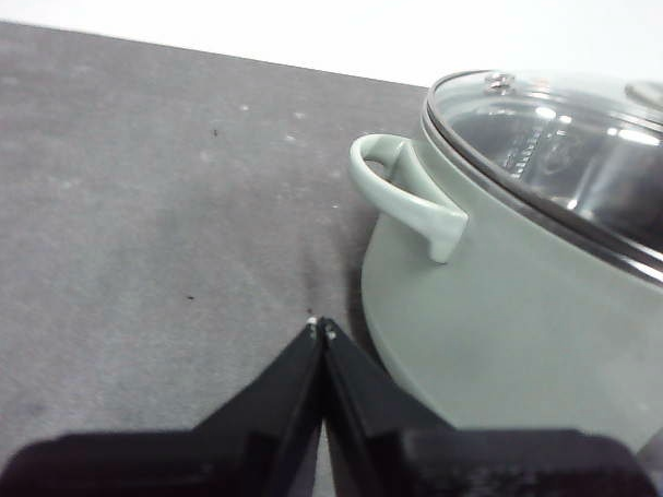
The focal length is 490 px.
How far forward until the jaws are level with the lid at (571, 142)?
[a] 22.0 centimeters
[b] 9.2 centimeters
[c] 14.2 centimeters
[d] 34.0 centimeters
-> [a] 22.0 centimeters
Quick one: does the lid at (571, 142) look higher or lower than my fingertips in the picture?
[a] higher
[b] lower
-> [a] higher
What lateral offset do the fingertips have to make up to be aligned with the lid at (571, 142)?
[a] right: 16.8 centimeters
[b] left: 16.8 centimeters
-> [a] right: 16.8 centimeters
